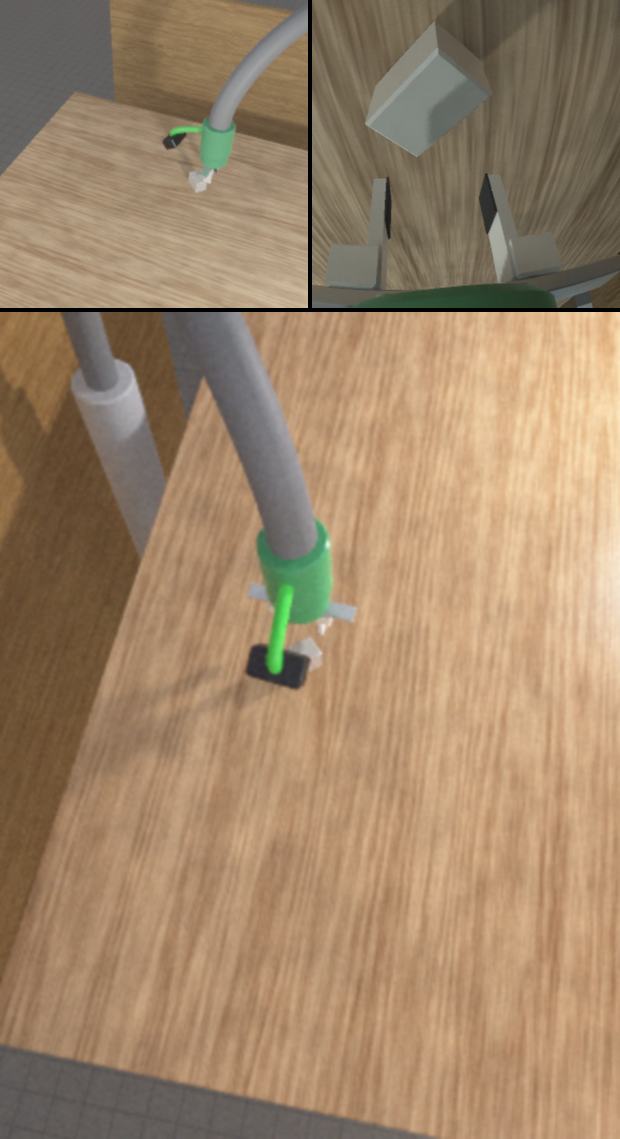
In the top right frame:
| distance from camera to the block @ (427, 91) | 9 cm |
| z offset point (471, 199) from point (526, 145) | 3 cm |
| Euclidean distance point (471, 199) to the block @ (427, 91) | 11 cm |
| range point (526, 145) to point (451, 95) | 8 cm |
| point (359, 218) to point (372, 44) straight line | 14 cm |
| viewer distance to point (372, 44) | 11 cm |
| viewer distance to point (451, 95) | 9 cm |
